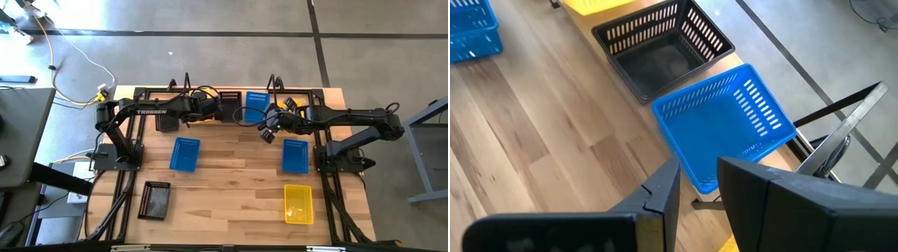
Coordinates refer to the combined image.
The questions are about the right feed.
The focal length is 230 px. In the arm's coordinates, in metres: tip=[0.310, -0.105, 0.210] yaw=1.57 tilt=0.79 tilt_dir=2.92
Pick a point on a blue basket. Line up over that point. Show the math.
Blue basket: at (722, 126)
Where the gripper would land: (652, 202)
Error right in the picture ~ 0.100 m
Error up in the picture ~ 0.111 m
Picture right, in the arm's axes = (cos(yaw), sin(yaw)) = (cos(1.57), sin(1.57)) = (0.001, 1.000)
Picture up, in the arm's axes = (-sin(yaw), cos(yaw)) = (-1.000, 0.001)
Move = error right * picture right + error up * picture up = 0.100 * (0.001, 1.000) + 0.111 * (-1.000, 0.001) = (-0.111, 0.100) m
New position = tip + move = (0.310, -0.105) + (-0.111, 0.100) = (0.199, -0.005) m
Length of the move = sqrt((-0.111)**2 + 0.100**2) = 0.149 m
Lined up before moving (within 0.02 m)? 0.149 >= 0.02, so no
